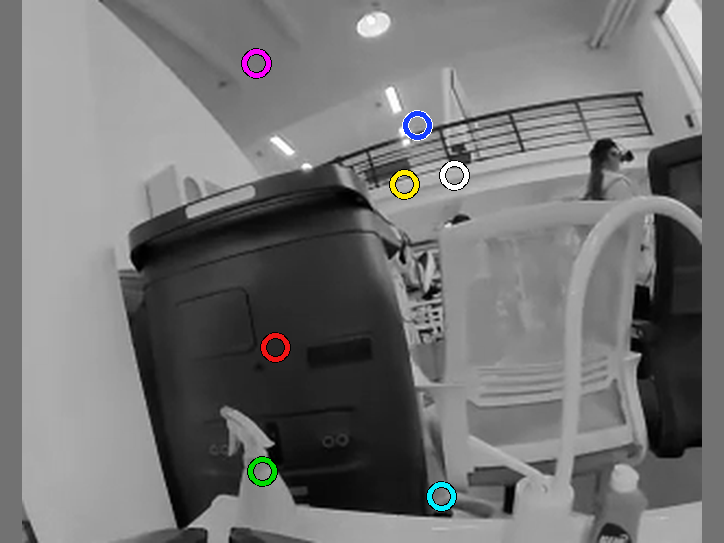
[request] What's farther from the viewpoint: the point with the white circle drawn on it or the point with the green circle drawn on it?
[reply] The point with the white circle drawn on it
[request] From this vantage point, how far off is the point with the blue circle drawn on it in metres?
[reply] Around 6.14 metres
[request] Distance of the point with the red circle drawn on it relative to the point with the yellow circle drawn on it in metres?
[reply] Around 5.47 metres
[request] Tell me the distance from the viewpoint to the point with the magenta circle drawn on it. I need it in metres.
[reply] Around 4.99 metres
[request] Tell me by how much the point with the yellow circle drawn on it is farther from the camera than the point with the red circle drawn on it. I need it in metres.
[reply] Around 5.18 metres
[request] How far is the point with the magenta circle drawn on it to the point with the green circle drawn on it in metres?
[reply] Around 6.03 metres
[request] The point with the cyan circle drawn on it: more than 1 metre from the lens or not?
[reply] No
